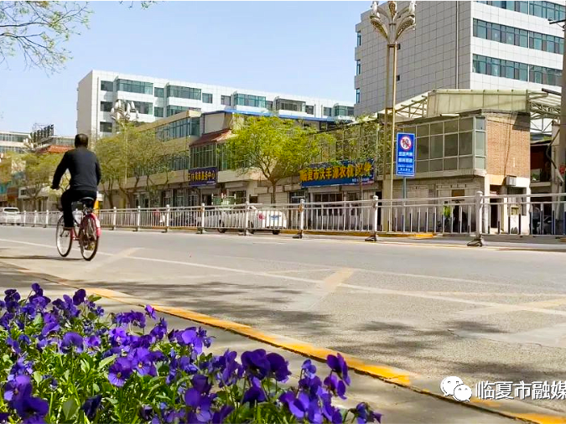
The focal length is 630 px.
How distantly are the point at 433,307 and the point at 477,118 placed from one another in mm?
31641

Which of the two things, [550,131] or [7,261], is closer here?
[7,261]

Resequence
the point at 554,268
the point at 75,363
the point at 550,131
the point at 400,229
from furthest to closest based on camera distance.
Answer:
the point at 550,131
the point at 400,229
the point at 554,268
the point at 75,363

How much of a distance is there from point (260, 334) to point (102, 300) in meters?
1.89

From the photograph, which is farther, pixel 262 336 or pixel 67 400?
pixel 262 336

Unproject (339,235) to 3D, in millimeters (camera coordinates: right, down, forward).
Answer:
(1928, 792, 21801)

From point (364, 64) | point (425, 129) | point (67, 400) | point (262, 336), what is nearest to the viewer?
point (67, 400)

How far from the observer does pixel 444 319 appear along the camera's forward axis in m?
4.81

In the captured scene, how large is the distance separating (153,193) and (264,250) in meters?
53.4

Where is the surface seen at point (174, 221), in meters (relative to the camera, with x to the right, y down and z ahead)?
(-5.28, 0.47, 30.82)

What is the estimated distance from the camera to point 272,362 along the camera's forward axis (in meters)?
1.71

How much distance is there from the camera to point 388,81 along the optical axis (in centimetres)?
2821

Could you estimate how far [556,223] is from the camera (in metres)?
13.1

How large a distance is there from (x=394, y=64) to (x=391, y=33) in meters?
1.26

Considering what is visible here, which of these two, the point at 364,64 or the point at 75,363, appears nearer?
the point at 75,363

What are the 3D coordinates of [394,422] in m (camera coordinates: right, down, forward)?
(0.42, 0.79, 2.39)

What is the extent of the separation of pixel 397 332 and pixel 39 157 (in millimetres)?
80258

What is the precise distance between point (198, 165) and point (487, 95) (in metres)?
28.0

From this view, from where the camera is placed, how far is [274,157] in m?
43.5

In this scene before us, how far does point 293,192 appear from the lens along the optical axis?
4771 centimetres

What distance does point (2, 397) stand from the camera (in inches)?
85.0

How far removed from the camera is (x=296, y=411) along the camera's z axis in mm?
1524

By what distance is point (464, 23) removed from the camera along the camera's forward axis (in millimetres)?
49775
